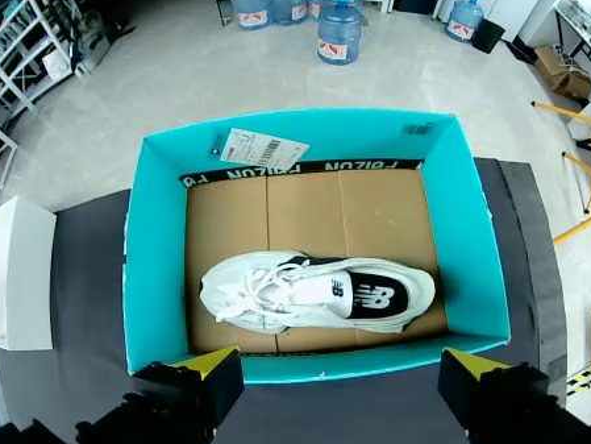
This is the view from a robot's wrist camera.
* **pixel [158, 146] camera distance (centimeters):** 33.4
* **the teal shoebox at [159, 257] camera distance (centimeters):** 33.6
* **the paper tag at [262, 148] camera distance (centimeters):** 36.6
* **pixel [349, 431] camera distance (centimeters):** 31.0
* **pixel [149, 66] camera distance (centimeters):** 182.2
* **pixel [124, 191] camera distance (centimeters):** 47.9
